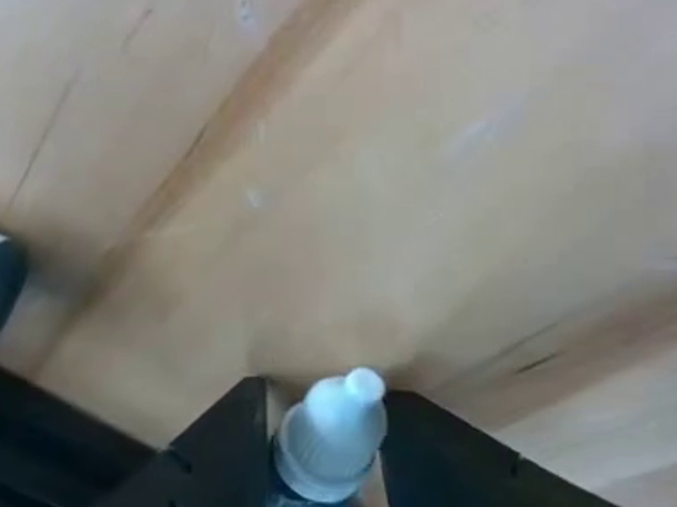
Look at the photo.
The distance between the lens and the white cap at (333,427) is 9.7 cm.
Side to side, the width of the white cap at (333,427) is about 1.6 cm.
The maximum extent of the white cap at (333,427) is roughly 2.4 cm.
